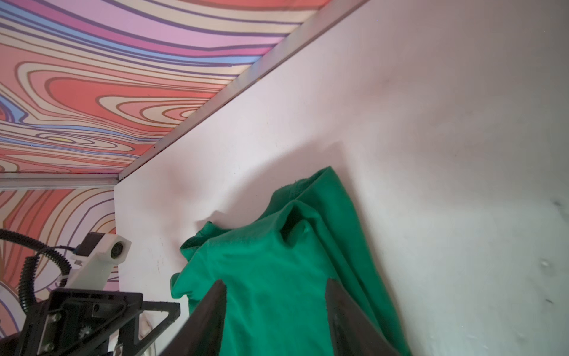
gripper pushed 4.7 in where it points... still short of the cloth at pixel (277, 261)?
Nope.

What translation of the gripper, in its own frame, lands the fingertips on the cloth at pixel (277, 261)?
Right: 0.2 in, then down: 1.4 in, then forward: 1.9 in.

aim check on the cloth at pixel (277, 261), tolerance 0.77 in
Nope.

